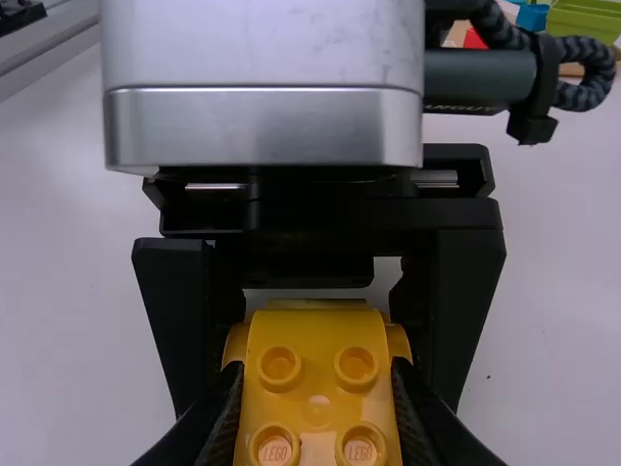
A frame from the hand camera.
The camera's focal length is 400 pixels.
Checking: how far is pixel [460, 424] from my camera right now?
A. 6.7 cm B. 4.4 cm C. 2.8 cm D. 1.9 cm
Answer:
A. 6.7 cm
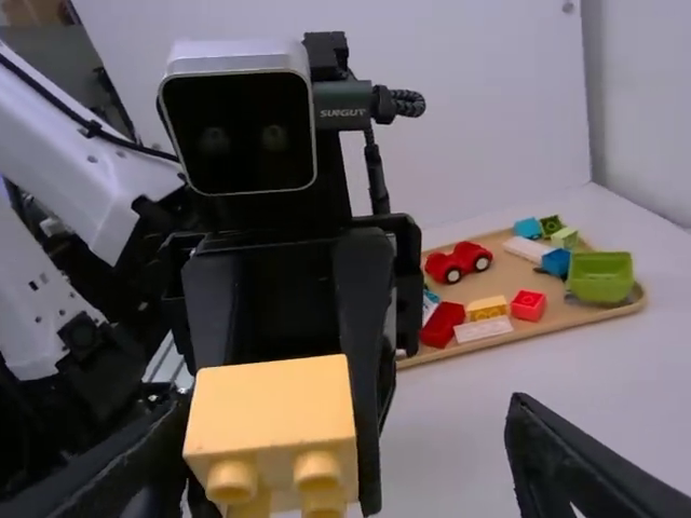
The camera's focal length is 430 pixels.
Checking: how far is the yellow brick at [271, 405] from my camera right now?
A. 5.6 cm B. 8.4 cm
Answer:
B. 8.4 cm
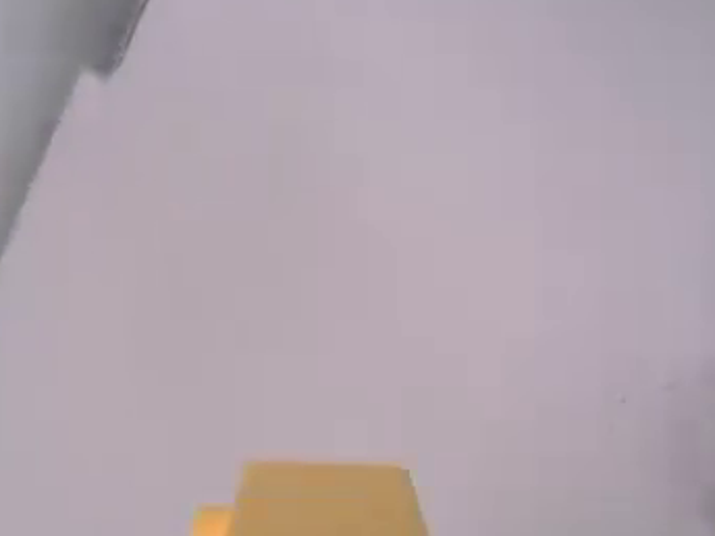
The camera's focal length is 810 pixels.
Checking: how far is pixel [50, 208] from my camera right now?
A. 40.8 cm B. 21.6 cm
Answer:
A. 40.8 cm
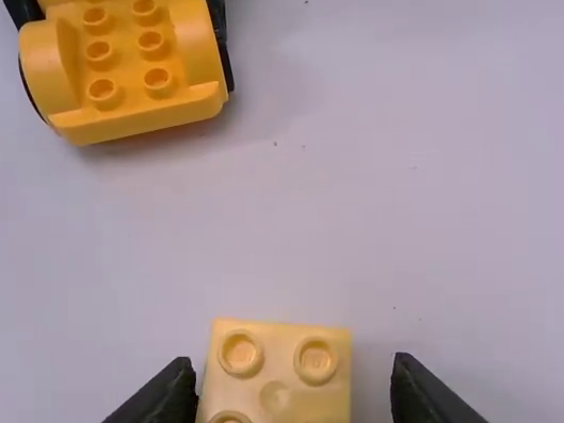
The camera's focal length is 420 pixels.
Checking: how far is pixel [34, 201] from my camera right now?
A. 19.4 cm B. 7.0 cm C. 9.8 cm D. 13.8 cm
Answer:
D. 13.8 cm
